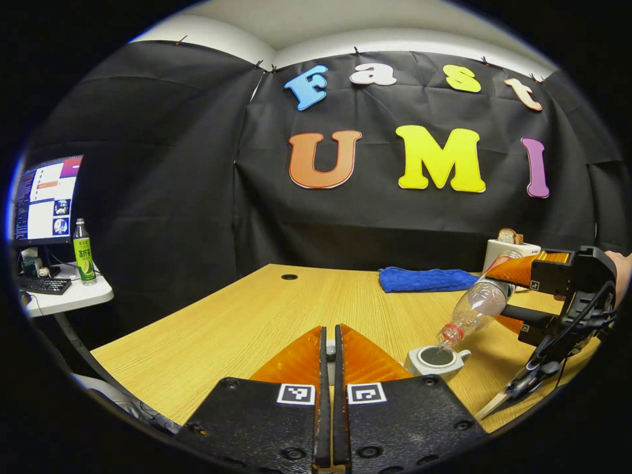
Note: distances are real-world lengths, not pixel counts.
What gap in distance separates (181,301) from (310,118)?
1.056m

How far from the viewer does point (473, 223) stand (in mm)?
616

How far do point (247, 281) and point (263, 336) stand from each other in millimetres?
313

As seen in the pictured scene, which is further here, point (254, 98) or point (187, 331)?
point (254, 98)

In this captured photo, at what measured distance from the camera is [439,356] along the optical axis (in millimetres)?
169

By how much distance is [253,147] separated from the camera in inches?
34.55

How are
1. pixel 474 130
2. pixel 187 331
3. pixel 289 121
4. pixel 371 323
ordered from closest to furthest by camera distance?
pixel 187 331, pixel 371 323, pixel 474 130, pixel 289 121

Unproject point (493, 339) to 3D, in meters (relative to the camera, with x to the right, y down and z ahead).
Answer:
(0.314, 0.208, 0.231)

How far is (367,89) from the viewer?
0.743 metres

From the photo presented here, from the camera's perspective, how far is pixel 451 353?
164 mm

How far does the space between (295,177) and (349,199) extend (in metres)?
0.254

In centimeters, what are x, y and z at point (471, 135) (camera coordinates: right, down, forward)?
(61.6, -47.6, 58.2)

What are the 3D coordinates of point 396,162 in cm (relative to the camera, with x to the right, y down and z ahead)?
(30.4, -32.9, 72.0)

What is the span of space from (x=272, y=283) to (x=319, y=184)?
47.4 cm

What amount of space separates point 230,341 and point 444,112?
1.094 meters

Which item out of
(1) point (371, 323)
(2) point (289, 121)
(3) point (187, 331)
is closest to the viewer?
(3) point (187, 331)

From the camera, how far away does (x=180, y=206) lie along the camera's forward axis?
0.676 metres

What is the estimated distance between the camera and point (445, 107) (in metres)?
0.613

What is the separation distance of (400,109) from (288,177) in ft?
1.972

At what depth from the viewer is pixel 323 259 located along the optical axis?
0.833 metres

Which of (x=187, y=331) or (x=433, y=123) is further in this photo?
(x=433, y=123)

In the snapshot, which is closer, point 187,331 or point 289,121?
point 187,331

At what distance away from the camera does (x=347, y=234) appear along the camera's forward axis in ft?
2.569
